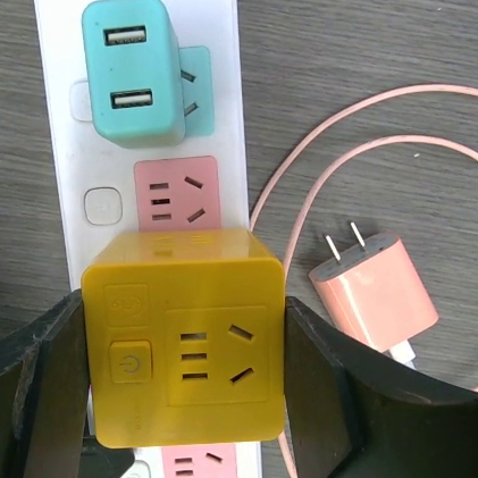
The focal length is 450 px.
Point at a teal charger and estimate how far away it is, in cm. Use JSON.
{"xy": [132, 43], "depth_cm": 13.2}
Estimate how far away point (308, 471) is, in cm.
10.7
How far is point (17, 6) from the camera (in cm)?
19.6
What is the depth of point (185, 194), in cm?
18.2
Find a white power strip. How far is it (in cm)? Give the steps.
Location: (97, 187)
Endpoints: (51, 135), (242, 111)
Apparent span = sqrt((242 - 51)^2 + (135 - 111)^2) = 193 px
Actual span: about 7.9 cm
Depth = focal length * actual span / apparent span = 450 * 7.9 / 193 = 18.4 cm
